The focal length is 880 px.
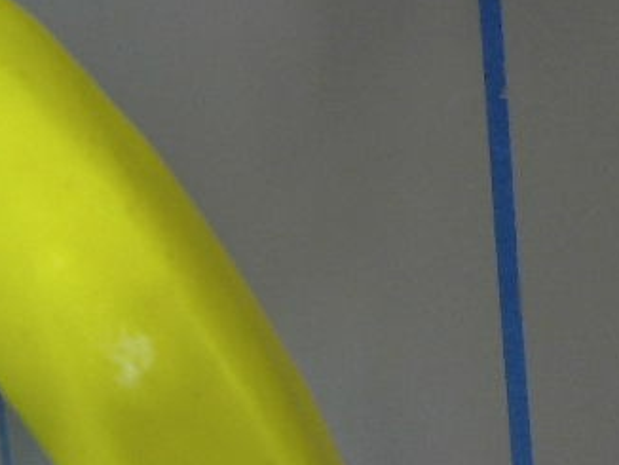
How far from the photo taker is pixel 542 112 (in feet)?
1.291

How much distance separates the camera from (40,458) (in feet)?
2.106

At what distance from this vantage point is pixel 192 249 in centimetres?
11.9

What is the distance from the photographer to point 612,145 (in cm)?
38.1

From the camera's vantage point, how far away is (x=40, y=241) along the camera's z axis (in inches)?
4.36

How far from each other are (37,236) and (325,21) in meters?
0.348

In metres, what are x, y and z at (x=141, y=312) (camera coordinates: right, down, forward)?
(-0.022, 0.010, 0.113)

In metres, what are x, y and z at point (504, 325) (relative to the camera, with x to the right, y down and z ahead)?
(0.089, 0.043, 0.424)

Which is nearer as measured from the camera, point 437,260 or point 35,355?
point 35,355

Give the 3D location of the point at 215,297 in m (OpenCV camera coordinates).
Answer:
(-0.013, 0.009, 0.118)

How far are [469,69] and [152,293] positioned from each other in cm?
31.8

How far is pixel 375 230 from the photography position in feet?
1.477

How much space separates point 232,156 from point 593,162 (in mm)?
192

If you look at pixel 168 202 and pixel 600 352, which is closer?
pixel 168 202

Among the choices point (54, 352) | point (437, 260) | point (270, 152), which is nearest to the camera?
point (54, 352)

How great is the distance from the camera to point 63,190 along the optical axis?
0.112m

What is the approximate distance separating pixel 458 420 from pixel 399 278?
0.244 feet

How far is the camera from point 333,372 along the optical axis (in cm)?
48.2

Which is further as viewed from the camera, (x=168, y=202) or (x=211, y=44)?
(x=211, y=44)

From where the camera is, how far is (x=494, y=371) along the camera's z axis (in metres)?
0.432

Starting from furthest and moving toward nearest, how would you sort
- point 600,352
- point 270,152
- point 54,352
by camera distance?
point 270,152 > point 600,352 > point 54,352

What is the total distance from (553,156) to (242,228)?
178 millimetres

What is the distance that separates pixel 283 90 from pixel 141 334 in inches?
14.16
